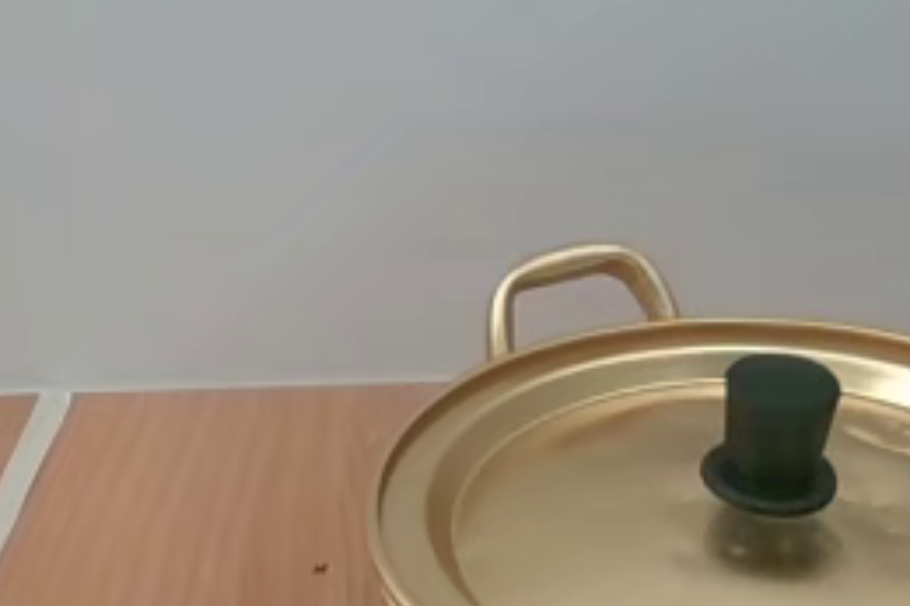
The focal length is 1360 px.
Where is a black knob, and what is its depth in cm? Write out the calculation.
Pixel: (768, 467)
Edge pixels: (768, 516), (774, 355)
Apparent span = sqrt((774 - 768)**2 + (516 - 355)**2) = 161 px
True span ~ 3.2 cm
Depth = focal length * true span / apparent span = 1360 * 3.2 / 161 = 27.0 cm
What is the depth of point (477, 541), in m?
0.28
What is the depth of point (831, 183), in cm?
45.9
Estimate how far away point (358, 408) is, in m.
0.48
